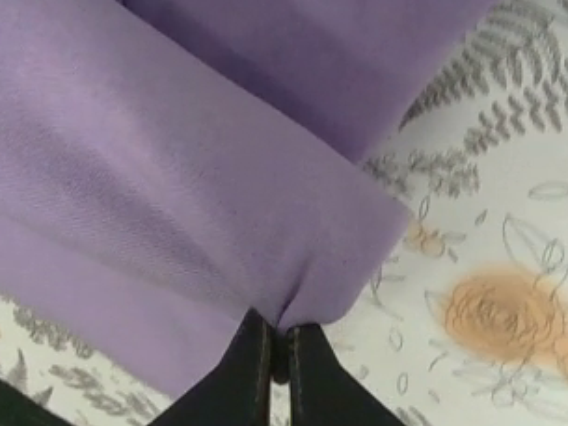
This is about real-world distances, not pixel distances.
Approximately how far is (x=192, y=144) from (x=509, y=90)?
11.5cm

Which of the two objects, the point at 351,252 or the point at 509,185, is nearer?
the point at 351,252

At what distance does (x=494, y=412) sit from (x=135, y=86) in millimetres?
215

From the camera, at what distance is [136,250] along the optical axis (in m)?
0.15

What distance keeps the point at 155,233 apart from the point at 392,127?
0.10 metres

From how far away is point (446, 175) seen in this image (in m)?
0.24

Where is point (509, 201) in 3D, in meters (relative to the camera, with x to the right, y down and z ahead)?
(0.072, -0.003, 0.234)

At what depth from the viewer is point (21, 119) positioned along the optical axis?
0.477 feet

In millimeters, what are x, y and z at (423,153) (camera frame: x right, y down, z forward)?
(45, -19, 235)

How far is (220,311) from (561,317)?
15.5cm

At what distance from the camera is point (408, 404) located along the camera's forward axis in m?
0.30

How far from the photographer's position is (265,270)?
139mm

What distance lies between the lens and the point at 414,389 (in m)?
0.30

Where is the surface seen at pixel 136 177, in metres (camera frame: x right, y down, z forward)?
(-0.028, -0.007, 0.138)

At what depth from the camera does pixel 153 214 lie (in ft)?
0.46

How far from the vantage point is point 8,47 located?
14.4cm

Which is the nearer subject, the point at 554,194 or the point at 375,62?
the point at 375,62

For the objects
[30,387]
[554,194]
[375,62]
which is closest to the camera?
[375,62]

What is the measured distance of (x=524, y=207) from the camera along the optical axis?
0.767 ft

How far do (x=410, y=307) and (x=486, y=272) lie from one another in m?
0.04

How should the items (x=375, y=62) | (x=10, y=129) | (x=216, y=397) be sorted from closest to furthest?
(x=216, y=397)
(x=10, y=129)
(x=375, y=62)

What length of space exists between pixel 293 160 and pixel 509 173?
0.375 ft
